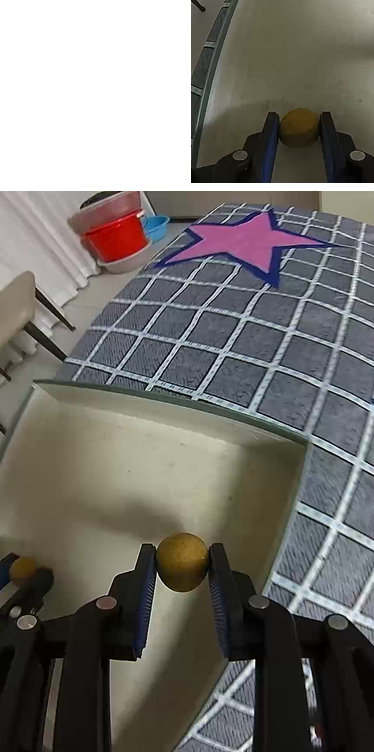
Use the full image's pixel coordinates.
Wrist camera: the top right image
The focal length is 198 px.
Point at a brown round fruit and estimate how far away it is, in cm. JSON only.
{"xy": [299, 128], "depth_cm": 10.8}
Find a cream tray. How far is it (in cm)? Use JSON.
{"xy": [329, 40], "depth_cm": 14.9}
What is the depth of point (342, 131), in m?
0.127
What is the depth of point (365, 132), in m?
0.124
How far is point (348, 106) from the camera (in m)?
0.132
